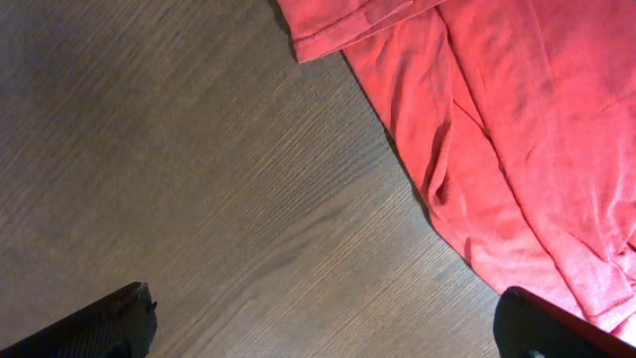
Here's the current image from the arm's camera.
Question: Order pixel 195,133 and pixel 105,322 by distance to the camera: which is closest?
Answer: Between pixel 195,133 and pixel 105,322, the lens is nearest to pixel 105,322.

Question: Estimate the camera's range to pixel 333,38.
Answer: Pixel 333,38 lies at roughly 24.5 centimeters from the camera.

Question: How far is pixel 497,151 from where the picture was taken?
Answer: From where the picture was taken, pixel 497,151 is about 27.1 centimeters away.

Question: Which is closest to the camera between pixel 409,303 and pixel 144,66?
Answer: Looking at pixel 409,303 and pixel 144,66, the camera sits closer to pixel 144,66.

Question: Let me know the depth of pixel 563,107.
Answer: The camera is separated from pixel 563,107 by 26.3 centimeters.

